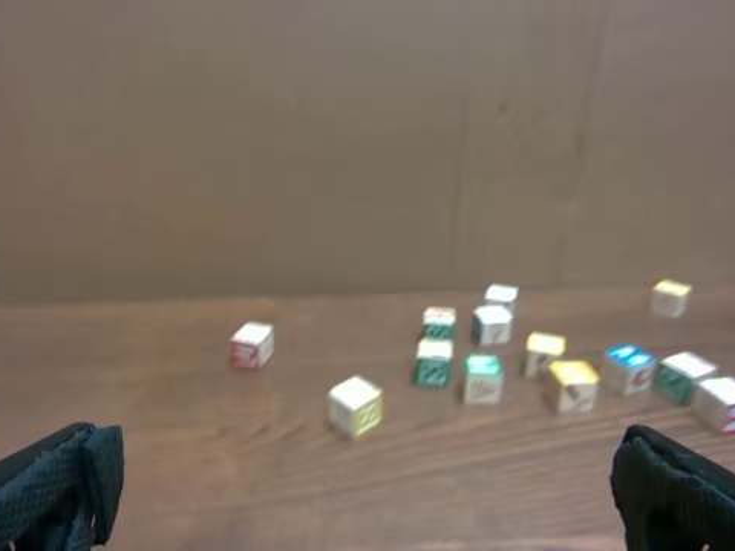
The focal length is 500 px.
(1) Does the spot at (593, 279) or the spot at (564, 342) sit farther from the camera?
Solution: spot at (593, 279)
(2) what is the distance from camera to the spot at (245, 124) minus the distance to the spot at (224, 519)
Measure in centimetres. Number only.
Solution: 25.9
(3) What depth would a depth sensor at the camera report for the spot at (633, 81) (centimetres)? Number only.
Solution: 58.2
(4) What distance separates the spot at (20, 143) from the camera (centimetres)? Number only.
Solution: 58.0
(5) In this picture, how far from the camera is the spot at (392, 280) (centimetres)? Number only.
Solution: 66.1
(6) How much is the distance from the spot at (392, 280) to the spot at (564, 342) (centimetres)? Number only.
Solution: 22.5
(7) What distance separates the spot at (633, 81) from the spot at (20, 143) (centimetres)? Number only.
Solution: 72.8
